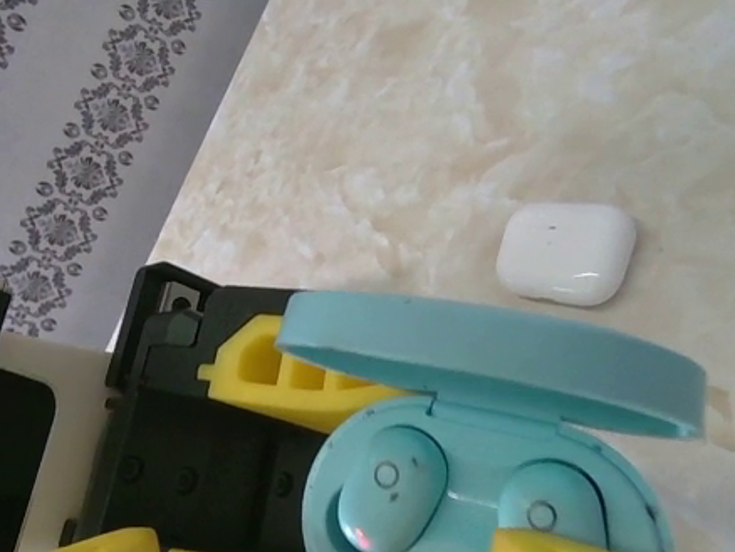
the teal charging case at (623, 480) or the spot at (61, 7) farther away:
the spot at (61, 7)
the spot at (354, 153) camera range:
45.1 cm
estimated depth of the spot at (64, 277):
62.1 cm
